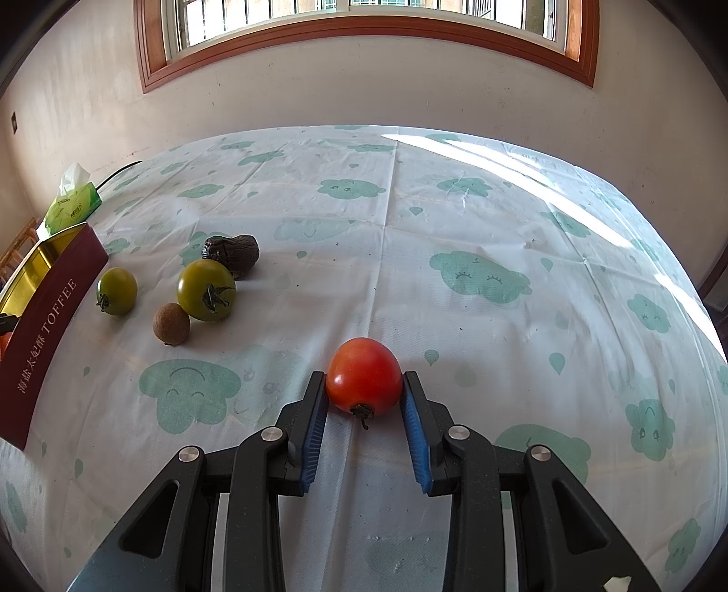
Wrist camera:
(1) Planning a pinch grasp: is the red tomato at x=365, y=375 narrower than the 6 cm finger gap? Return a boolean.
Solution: True
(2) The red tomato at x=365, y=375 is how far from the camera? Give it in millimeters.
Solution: ~103 mm.
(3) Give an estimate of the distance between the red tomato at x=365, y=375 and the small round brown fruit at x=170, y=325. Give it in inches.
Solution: ~4.4 in.
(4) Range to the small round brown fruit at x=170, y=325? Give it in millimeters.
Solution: ~131 mm.
